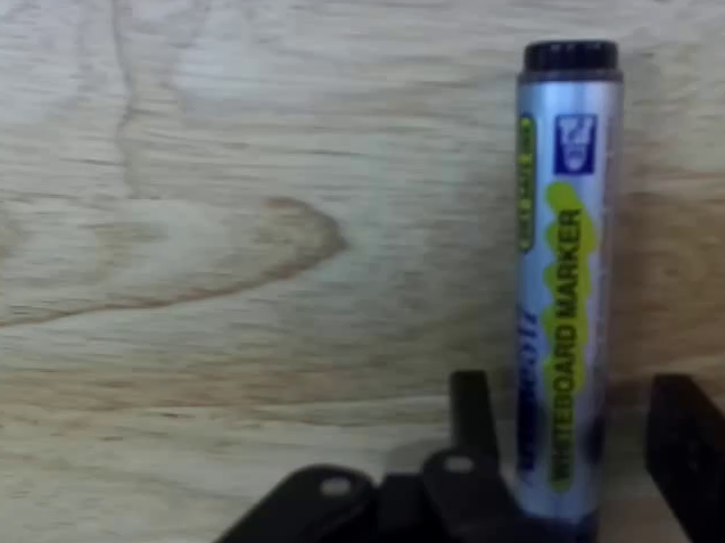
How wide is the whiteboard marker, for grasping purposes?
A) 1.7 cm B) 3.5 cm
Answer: A) 1.7 cm
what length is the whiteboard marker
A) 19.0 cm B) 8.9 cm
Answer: B) 8.9 cm
